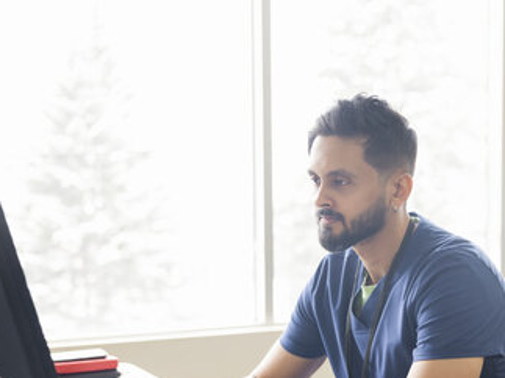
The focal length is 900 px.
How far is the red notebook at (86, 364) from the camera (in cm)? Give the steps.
Opposite edges: (55, 369), (118, 362)
True span: about 13.4 cm
Apparent span = sqrt((118 - 55)^2 + (369 - 362)^2) = 63 px
Distance = focal length * true span / apparent span = 900 * 13.4 / 63 = 191.4 cm
